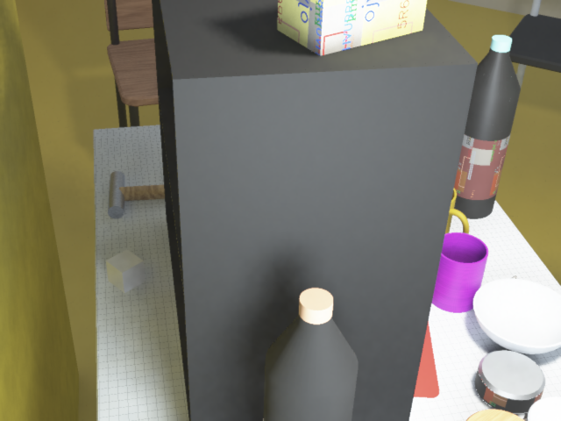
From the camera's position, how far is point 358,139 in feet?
2.27

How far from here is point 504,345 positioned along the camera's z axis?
1.04m

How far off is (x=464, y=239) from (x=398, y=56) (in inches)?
20.73

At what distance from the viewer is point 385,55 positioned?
680mm

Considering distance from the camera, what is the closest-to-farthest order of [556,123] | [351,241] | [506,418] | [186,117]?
[186,117] < [351,241] < [506,418] < [556,123]

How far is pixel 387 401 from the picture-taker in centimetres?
91.1

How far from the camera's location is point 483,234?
1297 millimetres

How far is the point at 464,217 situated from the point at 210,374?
540 mm

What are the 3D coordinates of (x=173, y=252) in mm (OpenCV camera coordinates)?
(-169, 66, 1223)

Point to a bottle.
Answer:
(486, 131)

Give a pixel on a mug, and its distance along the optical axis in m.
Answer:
(459,276), 1.095 m

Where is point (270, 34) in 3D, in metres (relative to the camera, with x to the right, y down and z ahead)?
(-0.009, -0.162, 0.711)

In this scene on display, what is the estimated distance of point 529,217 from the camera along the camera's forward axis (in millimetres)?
2565

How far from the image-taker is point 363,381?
2.895 feet

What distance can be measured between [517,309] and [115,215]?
661 millimetres

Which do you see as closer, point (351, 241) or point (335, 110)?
point (335, 110)

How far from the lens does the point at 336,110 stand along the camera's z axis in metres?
0.67

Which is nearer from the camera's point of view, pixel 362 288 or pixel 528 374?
pixel 362 288

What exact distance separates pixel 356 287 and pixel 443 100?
8.62 inches
